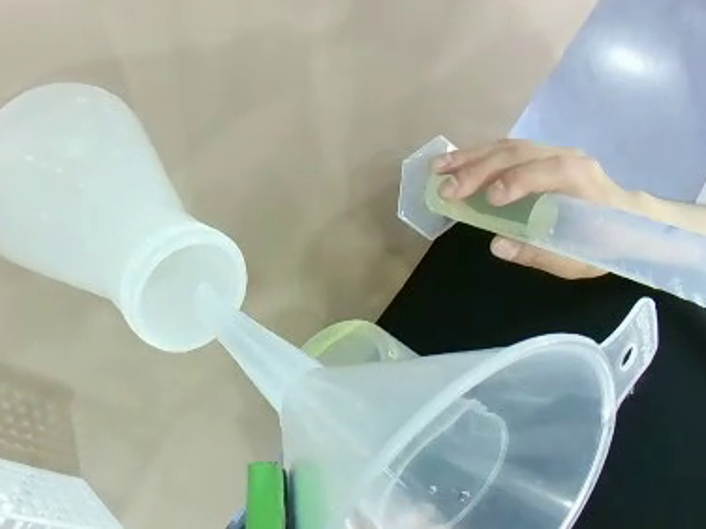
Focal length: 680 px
<question>Is the camera more than 29 centimetres away from the solutions at (489, 214)? Return JSON.</question>
<answer>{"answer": true}</answer>
<question>How far away from the viewer does the frosted flask at (66, 186) sit? I need it in centimeters. Return JSON.</question>
<answer>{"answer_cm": 26.5}</answer>
<question>In this picture, how far from the camera is the tilted graduated cylinder at (658, 252)? I need it in centimeters. Return JSON.</question>
<answer>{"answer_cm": 31.4}</answer>
<question>Hey, which is nearer the camera, the surface at (517, 27) or the surface at (181, 188)? Return JSON.</question>
<answer>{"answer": "surface at (181, 188)"}</answer>
<question>Which of the two, the surface at (547, 53) or the surface at (524, 492), is further from the camera? Return JSON.</question>
<answer>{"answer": "surface at (547, 53)"}</answer>
<question>Range to the surface at (184, 94)? I need it in centimeters. Return JSON.</question>
<answer>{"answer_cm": 38.3}</answer>
<question>Is the surface at (579, 186) nearer to the point the photo was taken from than the surface at (406, 194)? Return JSON.</question>
<answer>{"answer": true}</answer>
